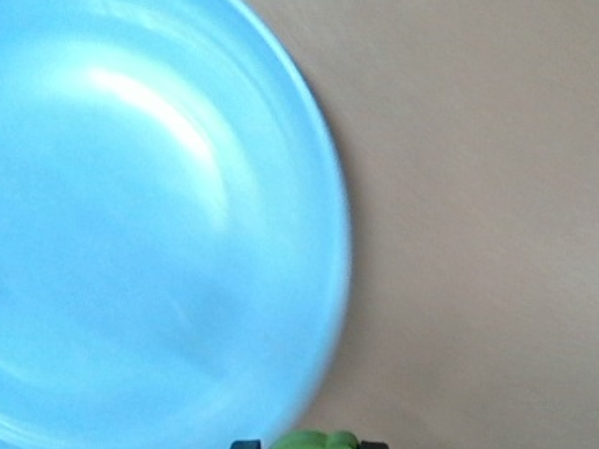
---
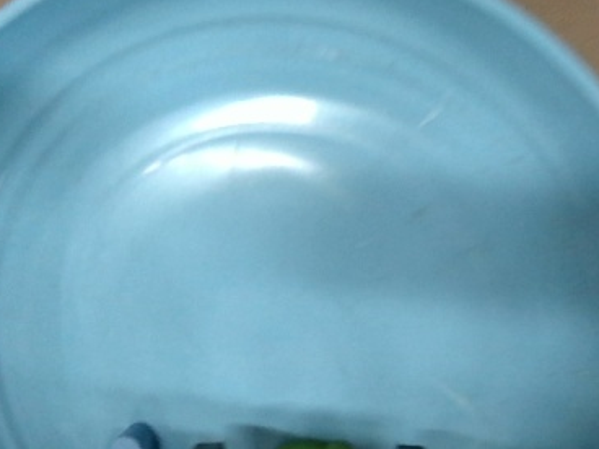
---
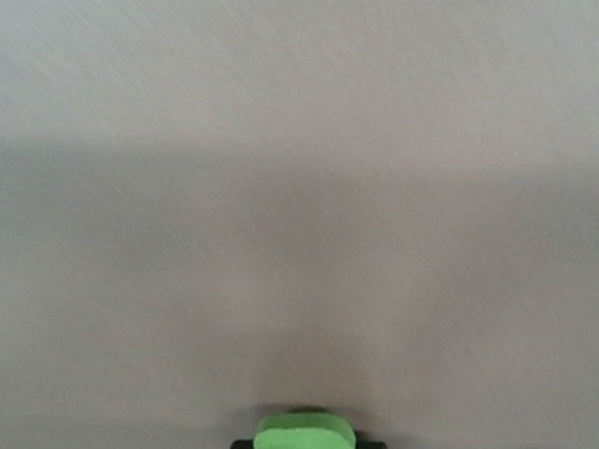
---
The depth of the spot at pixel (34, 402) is 0.17 m.
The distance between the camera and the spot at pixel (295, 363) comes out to 0.16 m.
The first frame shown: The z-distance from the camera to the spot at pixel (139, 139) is 0.23 m.
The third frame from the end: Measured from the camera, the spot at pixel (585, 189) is 0.21 m away.
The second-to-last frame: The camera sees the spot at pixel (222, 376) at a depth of 0.17 m.
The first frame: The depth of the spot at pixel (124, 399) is 0.23 m.
